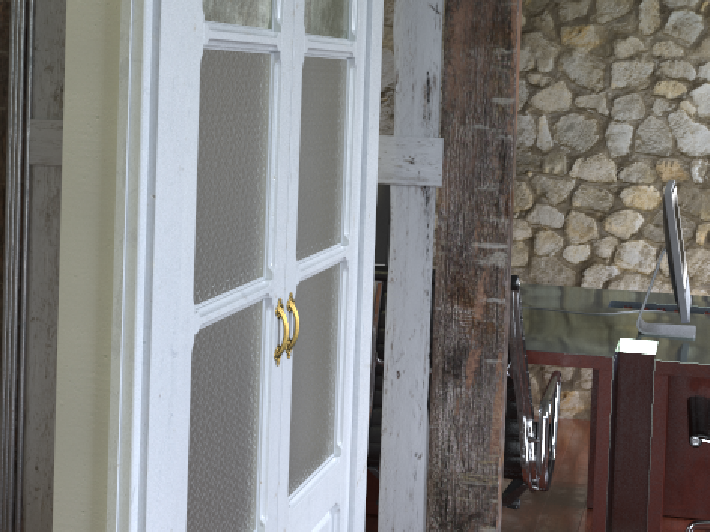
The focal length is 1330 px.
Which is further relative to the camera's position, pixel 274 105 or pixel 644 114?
pixel 644 114

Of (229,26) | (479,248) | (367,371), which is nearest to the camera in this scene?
(229,26)

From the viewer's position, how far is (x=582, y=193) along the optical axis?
6011mm

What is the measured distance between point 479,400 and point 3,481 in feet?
4.24

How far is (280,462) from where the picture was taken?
2483 mm

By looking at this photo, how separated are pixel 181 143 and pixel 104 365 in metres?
0.32

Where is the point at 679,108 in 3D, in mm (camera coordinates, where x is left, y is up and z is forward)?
(-1447, 698, 5845)

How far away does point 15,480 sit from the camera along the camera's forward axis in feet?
12.0

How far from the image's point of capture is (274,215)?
92.6 inches

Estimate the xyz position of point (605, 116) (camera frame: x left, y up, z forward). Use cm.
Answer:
(-113, 67, 594)

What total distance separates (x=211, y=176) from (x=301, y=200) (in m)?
0.48

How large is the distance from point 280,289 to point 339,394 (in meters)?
0.55

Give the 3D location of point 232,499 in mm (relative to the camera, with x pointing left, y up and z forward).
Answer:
(203, -387, 2289)

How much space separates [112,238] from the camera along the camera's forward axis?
182 centimetres

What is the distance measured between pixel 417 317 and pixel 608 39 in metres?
2.99

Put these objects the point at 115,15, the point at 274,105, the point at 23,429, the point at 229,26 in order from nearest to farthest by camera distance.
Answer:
the point at 115,15 < the point at 229,26 < the point at 274,105 < the point at 23,429

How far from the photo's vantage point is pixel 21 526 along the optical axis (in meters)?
3.69

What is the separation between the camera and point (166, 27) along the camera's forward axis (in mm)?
1791

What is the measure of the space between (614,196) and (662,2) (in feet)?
2.95

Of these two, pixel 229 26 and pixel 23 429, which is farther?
pixel 23 429

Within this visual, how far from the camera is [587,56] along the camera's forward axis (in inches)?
233

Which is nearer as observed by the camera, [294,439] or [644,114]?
[294,439]

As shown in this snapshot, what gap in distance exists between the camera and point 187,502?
2.09m
